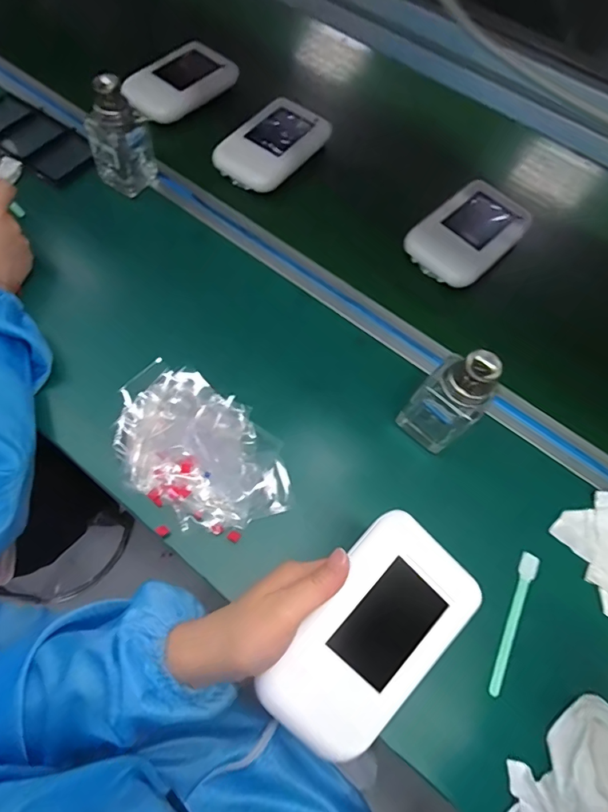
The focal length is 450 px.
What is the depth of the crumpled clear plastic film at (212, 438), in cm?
41.4
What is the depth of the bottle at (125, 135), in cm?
52.9
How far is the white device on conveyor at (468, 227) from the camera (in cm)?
54.4
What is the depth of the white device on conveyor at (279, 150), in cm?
59.8
